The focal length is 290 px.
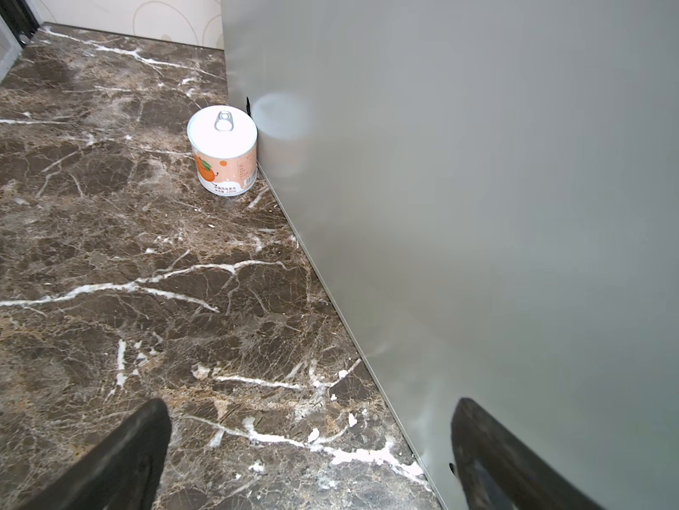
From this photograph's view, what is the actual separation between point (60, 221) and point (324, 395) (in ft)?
1.081

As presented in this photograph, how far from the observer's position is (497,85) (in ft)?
0.360

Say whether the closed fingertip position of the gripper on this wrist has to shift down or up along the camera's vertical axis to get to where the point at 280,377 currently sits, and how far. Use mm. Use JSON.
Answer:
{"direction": "down", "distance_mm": 60}

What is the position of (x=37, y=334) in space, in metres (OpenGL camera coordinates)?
(-0.278, -0.068, -0.231)

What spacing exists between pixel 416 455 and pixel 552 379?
185mm

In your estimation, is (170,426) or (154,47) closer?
(170,426)

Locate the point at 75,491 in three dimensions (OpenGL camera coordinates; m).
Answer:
(-0.056, -0.047, -0.054)

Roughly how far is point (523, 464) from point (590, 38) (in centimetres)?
10.6

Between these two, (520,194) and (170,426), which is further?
(520,194)

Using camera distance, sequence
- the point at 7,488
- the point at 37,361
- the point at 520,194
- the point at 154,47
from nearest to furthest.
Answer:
1. the point at 520,194
2. the point at 7,488
3. the point at 37,361
4. the point at 154,47

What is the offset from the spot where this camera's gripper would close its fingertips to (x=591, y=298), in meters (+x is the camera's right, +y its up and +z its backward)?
(0.099, 0.037, -0.017)

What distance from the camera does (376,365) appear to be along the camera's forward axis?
0.911 ft

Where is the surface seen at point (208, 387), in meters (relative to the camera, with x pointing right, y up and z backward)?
(-0.123, -0.115, -0.253)

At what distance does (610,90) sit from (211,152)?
302 millimetres

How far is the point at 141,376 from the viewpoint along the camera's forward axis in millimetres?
241

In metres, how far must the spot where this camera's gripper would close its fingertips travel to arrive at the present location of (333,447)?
0.202

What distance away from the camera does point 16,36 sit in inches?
15.75

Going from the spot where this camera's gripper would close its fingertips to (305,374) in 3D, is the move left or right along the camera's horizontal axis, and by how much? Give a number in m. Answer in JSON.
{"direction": "left", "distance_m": 0.024}

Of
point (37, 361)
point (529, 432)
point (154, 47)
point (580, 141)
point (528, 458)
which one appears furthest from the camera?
point (154, 47)

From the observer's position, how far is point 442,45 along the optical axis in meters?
0.121

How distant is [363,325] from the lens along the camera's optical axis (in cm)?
27.2

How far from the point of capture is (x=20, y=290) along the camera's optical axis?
24.1 cm

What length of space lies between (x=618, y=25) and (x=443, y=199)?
0.074 m

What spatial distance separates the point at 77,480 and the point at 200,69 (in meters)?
0.517

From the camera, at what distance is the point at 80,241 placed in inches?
10.81

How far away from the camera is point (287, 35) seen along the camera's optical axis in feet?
0.682

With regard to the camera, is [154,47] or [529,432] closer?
[529,432]
